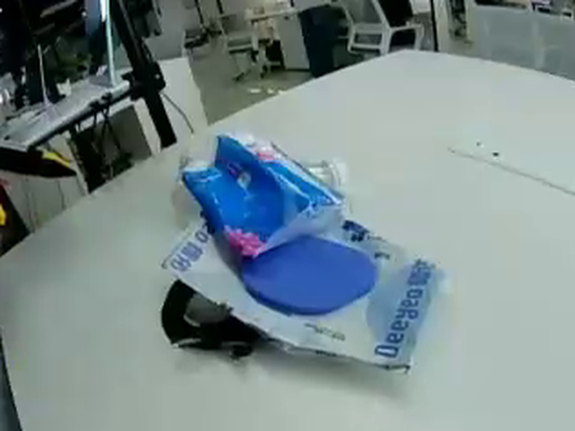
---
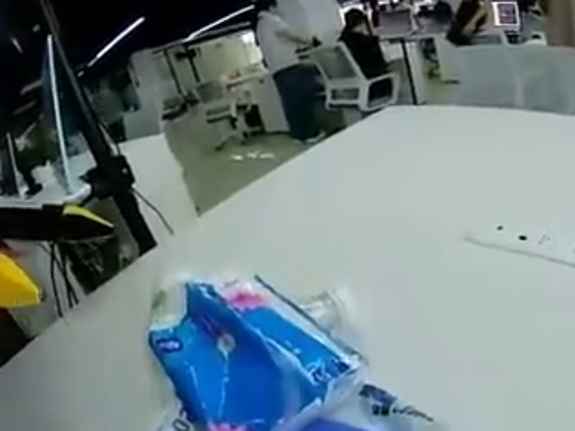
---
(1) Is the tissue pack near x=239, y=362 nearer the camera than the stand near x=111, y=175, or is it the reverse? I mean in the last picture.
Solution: The closer one is the tissue pack.
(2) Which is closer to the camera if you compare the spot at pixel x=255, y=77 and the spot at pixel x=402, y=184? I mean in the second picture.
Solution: The spot at pixel x=402, y=184 is in front.
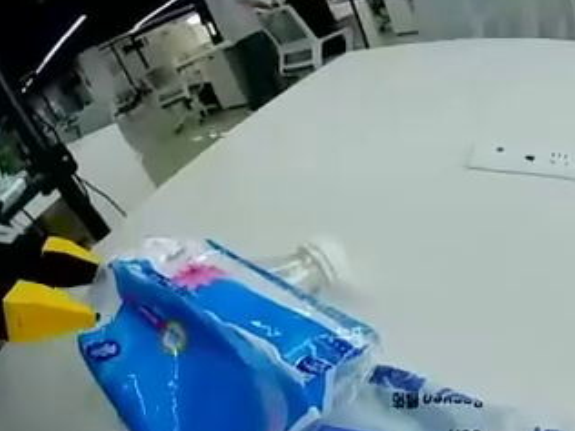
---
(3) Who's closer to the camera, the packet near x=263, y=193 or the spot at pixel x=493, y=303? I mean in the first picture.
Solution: That would be the spot at pixel x=493, y=303.
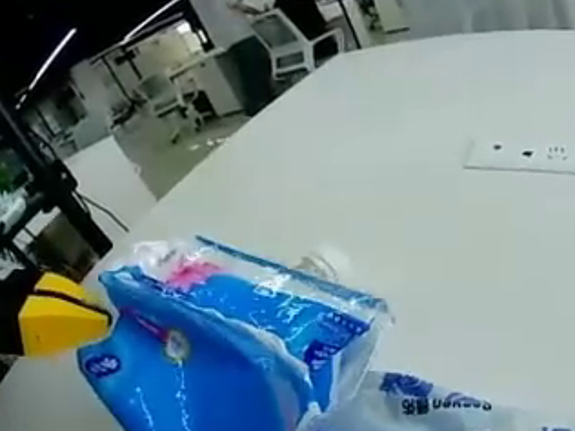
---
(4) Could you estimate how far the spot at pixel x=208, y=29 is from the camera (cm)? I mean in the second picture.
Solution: The camera is 535.8 centimeters from the spot at pixel x=208, y=29.
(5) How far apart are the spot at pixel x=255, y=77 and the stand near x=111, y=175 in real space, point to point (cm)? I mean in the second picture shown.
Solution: The distance is about 400.7 centimeters.
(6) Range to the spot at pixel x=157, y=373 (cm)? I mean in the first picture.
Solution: The camera is 26.9 centimeters from the spot at pixel x=157, y=373.
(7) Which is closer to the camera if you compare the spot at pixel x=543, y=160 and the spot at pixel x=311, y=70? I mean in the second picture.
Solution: The spot at pixel x=543, y=160 sits closer.
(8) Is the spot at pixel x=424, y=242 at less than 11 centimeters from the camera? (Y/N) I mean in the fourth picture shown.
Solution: N
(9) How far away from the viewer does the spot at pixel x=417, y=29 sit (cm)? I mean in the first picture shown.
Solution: Depth: 270.6 centimeters.
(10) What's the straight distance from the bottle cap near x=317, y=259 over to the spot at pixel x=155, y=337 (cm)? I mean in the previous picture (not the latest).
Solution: Roughly 10.7 centimeters.
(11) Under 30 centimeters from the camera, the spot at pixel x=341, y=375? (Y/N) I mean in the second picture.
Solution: Y
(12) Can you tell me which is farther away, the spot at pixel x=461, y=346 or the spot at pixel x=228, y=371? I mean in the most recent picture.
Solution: It's the spot at pixel x=461, y=346.
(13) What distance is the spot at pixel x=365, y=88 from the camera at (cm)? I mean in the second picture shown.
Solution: Maybe 273.3 centimeters.
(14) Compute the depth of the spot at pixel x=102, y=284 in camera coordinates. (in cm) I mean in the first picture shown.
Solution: Around 38.5 centimeters.
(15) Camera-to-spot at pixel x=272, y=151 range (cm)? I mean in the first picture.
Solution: 38.8 centimeters.
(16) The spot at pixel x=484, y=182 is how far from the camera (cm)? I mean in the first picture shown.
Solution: About 40.4 centimeters.
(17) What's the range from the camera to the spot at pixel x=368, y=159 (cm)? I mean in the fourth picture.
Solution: It's 41.7 centimeters away.
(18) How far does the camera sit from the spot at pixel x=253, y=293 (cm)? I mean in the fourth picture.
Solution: It's roughly 17.2 centimeters from the lens.
